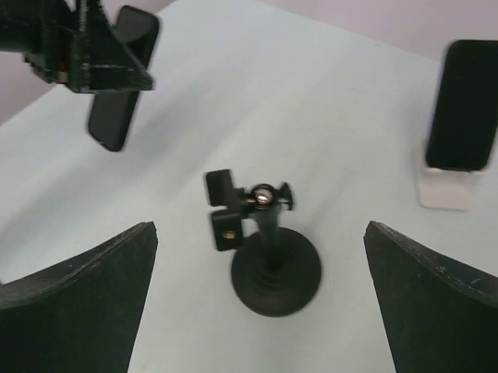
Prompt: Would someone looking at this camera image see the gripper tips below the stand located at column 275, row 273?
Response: No.

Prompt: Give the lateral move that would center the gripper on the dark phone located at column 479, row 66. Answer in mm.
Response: 238 mm to the right.

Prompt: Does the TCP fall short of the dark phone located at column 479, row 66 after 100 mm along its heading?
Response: Yes.

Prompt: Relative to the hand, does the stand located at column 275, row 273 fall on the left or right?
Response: Right.

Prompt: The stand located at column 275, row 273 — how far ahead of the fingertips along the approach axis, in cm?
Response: About 11.1 cm.

